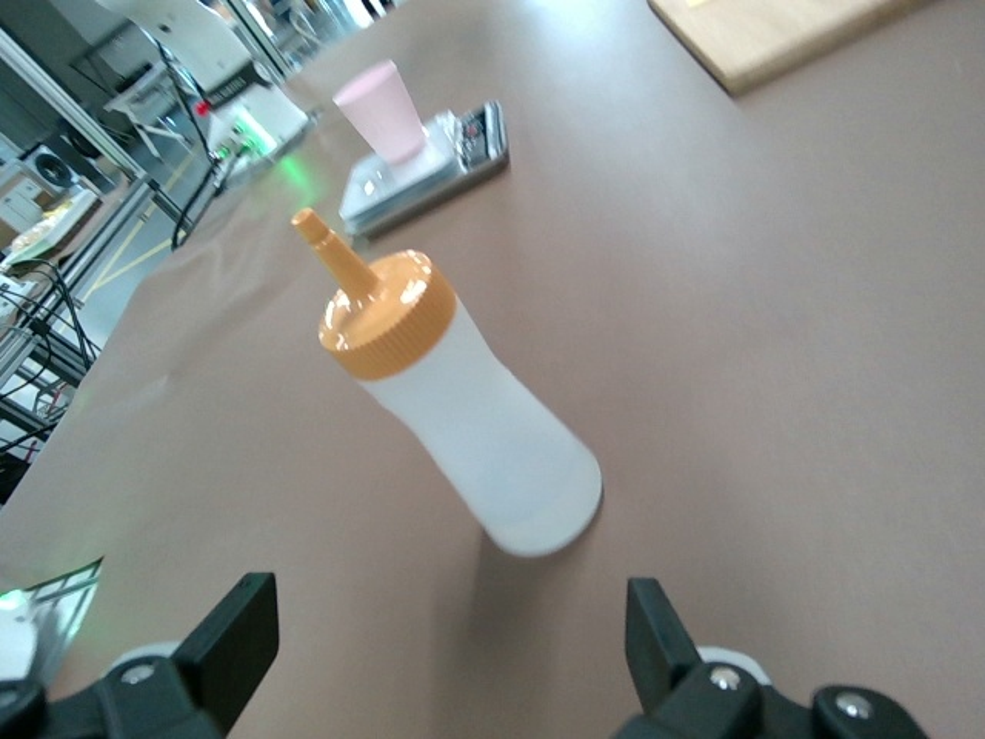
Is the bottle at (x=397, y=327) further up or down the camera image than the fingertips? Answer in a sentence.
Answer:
In the camera image, the bottle at (x=397, y=327) appears further up.
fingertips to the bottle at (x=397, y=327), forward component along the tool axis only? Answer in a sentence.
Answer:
For the fingertips to be even with the bottle, the arm must advance 5.3 cm.
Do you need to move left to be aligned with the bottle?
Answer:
yes
